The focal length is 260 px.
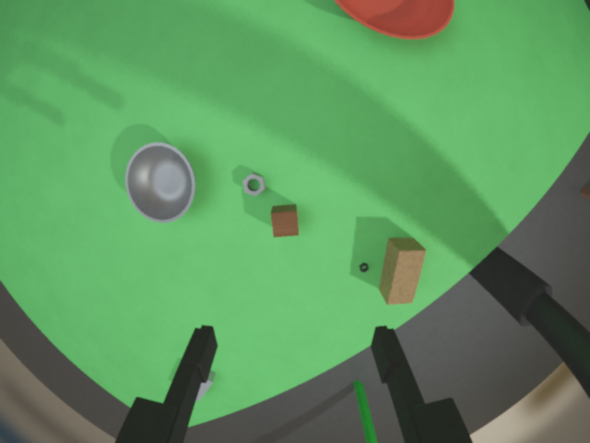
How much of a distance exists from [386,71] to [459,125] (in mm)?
100

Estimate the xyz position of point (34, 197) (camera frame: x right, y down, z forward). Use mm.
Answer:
(-384, -36, 251)

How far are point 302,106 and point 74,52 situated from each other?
29.8cm

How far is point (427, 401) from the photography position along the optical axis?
1.794 metres

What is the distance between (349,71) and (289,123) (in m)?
0.079

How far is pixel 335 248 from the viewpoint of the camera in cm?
28.0

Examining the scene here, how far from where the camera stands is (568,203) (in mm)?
1184

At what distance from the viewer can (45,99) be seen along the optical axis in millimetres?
207

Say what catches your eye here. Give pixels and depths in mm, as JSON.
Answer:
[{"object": "bowl", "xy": [160, 182], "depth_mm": 248}, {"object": "nut", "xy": [249, 188], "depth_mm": 250}, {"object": "cube", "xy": [284, 221], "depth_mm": 243}, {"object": "box", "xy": [401, 270], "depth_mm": 252}]

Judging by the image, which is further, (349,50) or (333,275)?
(333,275)

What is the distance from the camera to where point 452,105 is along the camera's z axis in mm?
228

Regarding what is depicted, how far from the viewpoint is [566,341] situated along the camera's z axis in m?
0.203

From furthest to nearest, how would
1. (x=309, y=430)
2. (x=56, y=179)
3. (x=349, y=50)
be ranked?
1. (x=309, y=430)
2. (x=56, y=179)
3. (x=349, y=50)

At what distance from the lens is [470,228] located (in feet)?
0.902

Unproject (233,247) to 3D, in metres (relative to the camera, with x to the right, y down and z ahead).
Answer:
(-0.066, 0.028, 0.278)

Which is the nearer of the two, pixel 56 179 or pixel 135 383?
pixel 56 179

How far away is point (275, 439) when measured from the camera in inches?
76.79

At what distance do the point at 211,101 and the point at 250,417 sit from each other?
2.384 metres
